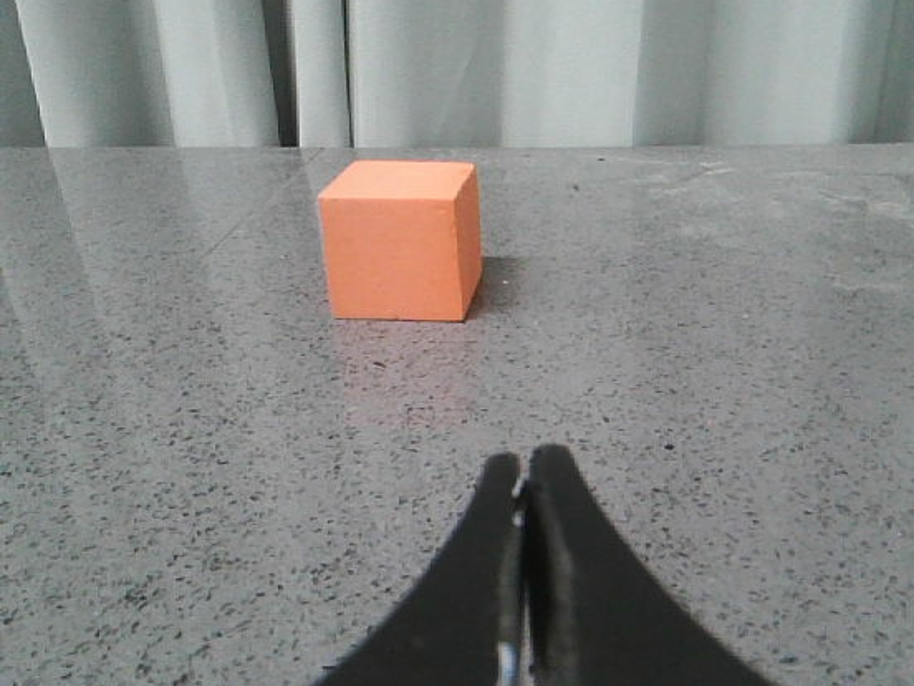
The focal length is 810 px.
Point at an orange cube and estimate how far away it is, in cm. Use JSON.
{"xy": [403, 242], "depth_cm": 35.9}
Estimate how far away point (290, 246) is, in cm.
46.5
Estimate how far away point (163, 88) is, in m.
0.699
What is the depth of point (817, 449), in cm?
27.9
